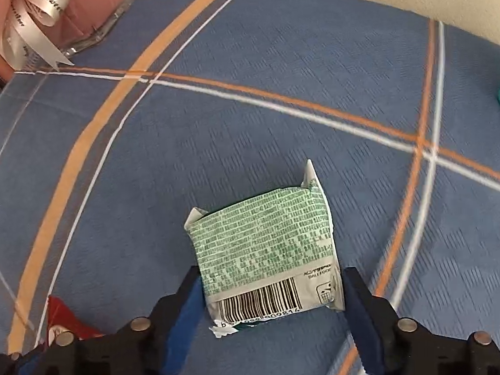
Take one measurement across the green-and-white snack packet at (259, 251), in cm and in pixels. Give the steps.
Actual size ~ 5.6 cm
Edges: (198, 268), (333, 233)
Size in pixels = sqrt((333 - 198)**2 + (268 - 233)**2) = 139 px
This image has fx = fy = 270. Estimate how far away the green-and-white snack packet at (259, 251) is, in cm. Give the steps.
Distance = focal length * actual size / size in pixels = 270 * 5.6 / 139 = 10.9 cm
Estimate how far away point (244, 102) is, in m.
0.159
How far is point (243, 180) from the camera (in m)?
0.141
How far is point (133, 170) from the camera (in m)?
0.154
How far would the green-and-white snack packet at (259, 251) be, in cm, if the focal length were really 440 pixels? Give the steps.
Distance = focal length * actual size / size in pixels = 440 * 5.6 / 139 = 17.7 cm
